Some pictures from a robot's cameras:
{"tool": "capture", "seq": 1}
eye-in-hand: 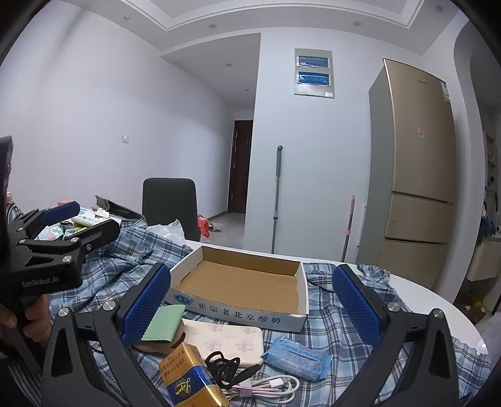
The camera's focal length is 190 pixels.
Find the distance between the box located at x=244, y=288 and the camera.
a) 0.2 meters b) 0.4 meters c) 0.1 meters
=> b)
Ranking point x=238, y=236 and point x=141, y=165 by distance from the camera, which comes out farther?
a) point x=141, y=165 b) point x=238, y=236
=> b)
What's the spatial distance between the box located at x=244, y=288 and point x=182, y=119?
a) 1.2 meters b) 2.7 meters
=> b)
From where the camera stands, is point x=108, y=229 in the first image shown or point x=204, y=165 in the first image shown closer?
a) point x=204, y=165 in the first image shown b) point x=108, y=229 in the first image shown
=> b)
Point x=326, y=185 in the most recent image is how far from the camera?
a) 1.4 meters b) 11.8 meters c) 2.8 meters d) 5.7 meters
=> a)
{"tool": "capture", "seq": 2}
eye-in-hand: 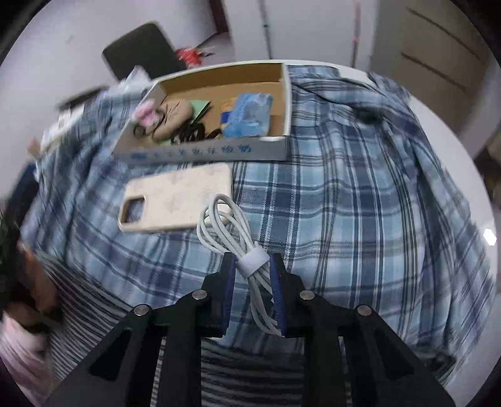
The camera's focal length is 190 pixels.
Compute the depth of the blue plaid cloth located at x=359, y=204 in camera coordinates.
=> 0.2 meters.
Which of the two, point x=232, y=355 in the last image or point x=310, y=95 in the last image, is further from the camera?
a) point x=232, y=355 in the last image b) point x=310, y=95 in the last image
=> b)
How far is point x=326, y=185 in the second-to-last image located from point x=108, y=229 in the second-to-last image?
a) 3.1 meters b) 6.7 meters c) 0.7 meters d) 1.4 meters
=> d)
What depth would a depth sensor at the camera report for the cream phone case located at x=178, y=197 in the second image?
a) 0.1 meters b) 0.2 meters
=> b)
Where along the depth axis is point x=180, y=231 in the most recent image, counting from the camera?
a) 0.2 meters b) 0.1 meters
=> a)
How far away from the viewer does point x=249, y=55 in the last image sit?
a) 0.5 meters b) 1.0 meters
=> b)
